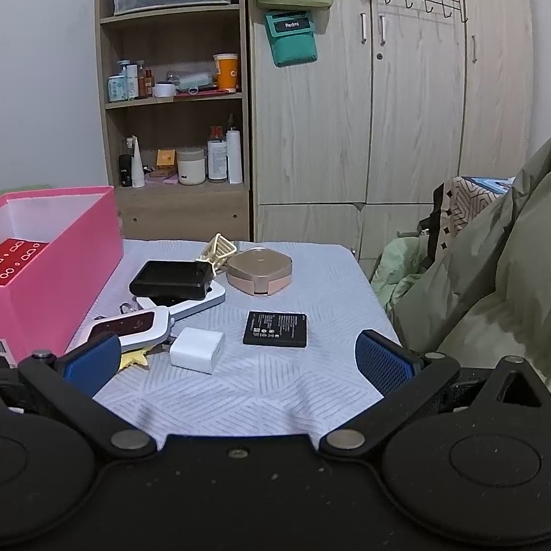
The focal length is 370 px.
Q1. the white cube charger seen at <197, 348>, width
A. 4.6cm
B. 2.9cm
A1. A

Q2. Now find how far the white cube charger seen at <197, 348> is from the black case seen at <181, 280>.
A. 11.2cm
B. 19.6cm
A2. A

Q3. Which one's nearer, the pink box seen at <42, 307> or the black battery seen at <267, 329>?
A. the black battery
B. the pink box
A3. B

